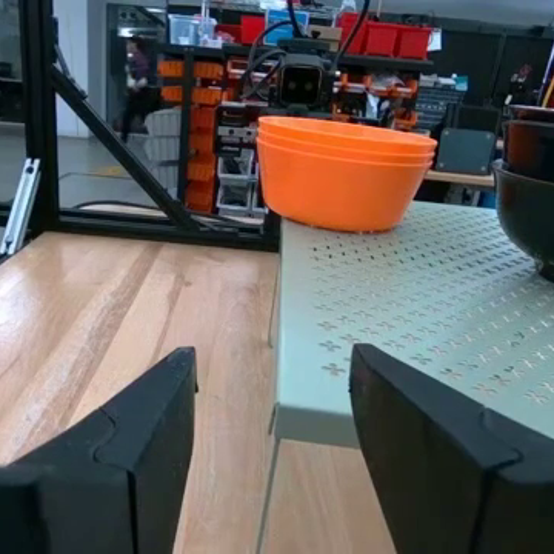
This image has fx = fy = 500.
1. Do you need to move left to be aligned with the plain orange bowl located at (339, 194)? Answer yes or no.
no
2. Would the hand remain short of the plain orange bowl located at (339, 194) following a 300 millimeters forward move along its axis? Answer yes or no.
no
